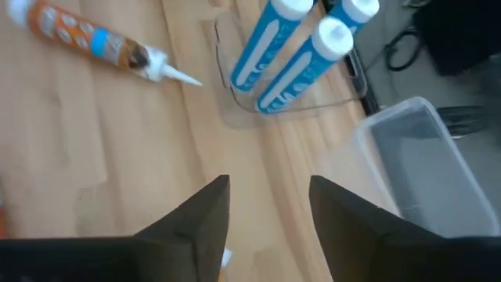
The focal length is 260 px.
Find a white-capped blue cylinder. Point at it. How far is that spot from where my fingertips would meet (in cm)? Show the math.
Where the fingertips would meet: at (273, 186), depth ≈ 10.9 cm
White-capped blue cylinder: at (284, 12), depth ≈ 29.3 cm
Forward = object depth - fingertip depth = 29.3 - 10.9 = 18.4 cm
Right of the fingertips ≈ 3.1 cm
Down from the fingertips ≈ -17.1 cm
Total distance = sqrt(forward^2 + right^2 + down^2) = sqrt(18.4^2 + 3.1^2 + (-17.1)^2) = 25.3 cm
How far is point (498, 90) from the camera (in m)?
2.260
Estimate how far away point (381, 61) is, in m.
1.932
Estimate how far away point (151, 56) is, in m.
0.397
